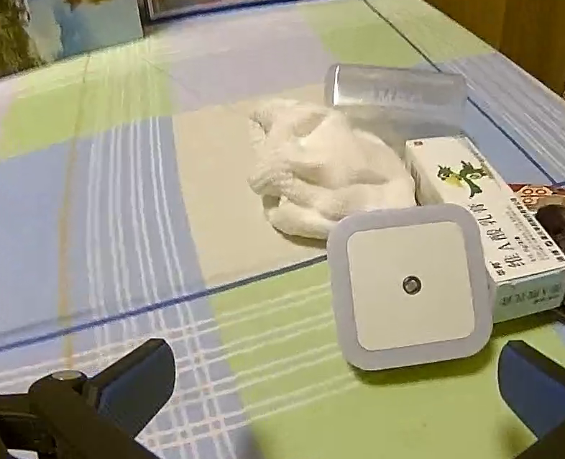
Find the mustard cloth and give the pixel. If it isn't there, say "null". null
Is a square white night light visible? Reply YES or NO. YES
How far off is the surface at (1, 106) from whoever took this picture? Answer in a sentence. From the viewpoint of this photo, the surface at (1, 106) is 0.423 m away.
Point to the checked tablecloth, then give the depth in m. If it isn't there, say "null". (78, 190), 0.330 m
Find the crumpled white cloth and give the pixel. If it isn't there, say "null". (329, 174)
